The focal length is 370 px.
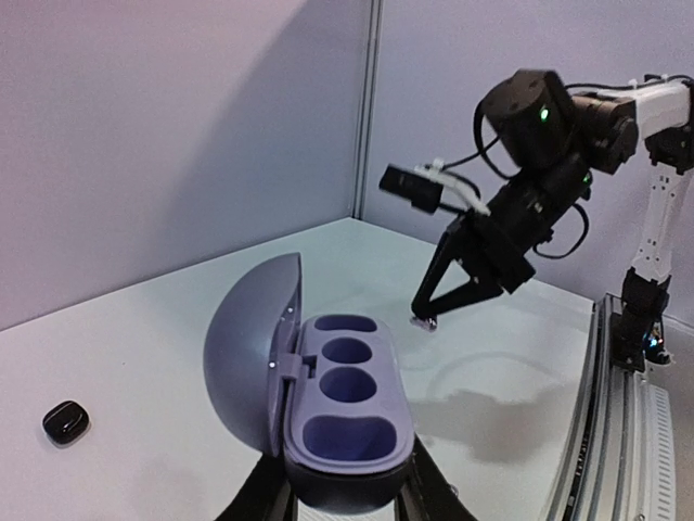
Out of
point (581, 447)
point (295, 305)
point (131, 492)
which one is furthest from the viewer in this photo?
point (581, 447)

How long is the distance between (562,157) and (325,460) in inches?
11.68

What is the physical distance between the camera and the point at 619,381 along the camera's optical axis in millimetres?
442

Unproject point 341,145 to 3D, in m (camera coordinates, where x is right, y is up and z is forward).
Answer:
(-0.008, 0.299, 0.977)

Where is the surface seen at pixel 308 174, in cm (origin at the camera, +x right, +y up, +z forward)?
(-9.0, 20.5, 91.1)

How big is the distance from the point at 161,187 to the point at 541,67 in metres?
0.847

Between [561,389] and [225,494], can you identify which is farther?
[561,389]

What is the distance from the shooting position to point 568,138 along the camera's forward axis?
0.250 meters

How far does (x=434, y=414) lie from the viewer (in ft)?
1.295

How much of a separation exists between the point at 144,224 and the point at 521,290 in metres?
0.754

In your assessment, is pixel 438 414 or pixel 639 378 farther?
pixel 639 378

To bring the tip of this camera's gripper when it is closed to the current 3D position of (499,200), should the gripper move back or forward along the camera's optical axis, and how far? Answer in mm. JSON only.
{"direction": "forward", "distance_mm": 197}

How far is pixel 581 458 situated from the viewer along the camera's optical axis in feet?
1.052

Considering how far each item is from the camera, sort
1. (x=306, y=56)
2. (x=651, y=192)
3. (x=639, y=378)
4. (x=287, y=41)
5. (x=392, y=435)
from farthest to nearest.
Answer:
1. (x=306, y=56)
2. (x=287, y=41)
3. (x=639, y=378)
4. (x=651, y=192)
5. (x=392, y=435)

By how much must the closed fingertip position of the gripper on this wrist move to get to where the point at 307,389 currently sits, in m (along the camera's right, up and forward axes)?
(-0.008, 0.023, -0.015)

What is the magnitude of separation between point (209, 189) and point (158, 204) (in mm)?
116

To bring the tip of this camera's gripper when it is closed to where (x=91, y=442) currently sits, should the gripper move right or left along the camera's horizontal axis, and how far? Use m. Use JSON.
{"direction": "left", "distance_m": 0.269}

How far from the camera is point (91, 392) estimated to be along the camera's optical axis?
35.6 centimetres

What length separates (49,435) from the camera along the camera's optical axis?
0.269m

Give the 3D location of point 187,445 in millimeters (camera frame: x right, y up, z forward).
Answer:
(-162, -195, 321)

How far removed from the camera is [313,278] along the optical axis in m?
0.701

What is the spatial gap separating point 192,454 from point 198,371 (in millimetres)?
130

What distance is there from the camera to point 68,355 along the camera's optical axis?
40.4 centimetres

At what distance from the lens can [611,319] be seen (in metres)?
0.608

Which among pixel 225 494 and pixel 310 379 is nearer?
pixel 310 379

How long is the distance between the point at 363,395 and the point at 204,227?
69.7cm

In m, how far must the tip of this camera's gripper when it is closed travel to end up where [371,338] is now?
0.032
